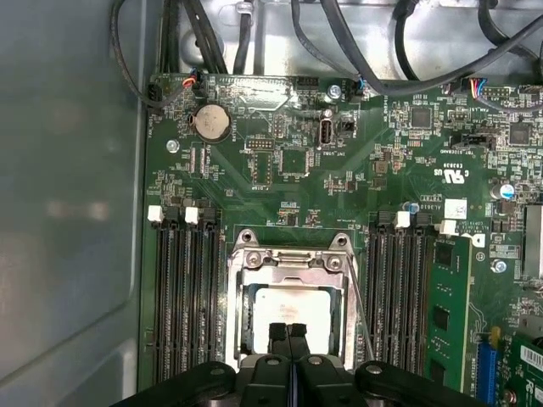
1. What's the depth of the spot at pixel column 446, row 331 in this frame (meters)? Leave out the unit.
0.174
2. Looking at this photo, what's the depth of the spot at pixel column 184, row 344 (meters)? Leave out the unit.
0.199
3. Does the camera see the spot at pixel column 300, row 386 at a greater distance than the spot at pixel column 144, row 153?
No
4. depth from camera for the spot at pixel column 256, row 160
Report lengths in meters. Leave out the unit.
0.199
5. Is the spot at pixel column 251, row 244 in excess of 0.1 metres from the lens?
Yes
6. Straight-line distance, the spot at pixel column 473, row 135 to the spot at pixel column 251, row 244 (meters)? Leave out the unit.
0.140
7. Need depth of the spot at pixel column 473, row 135 from the camera. Report lengths in meters. Leave out the unit.
0.186
8. Distance, the spot at pixel column 256, row 160 to the spot at pixel column 446, row 331 (meters)? Leave out the unit.
0.139
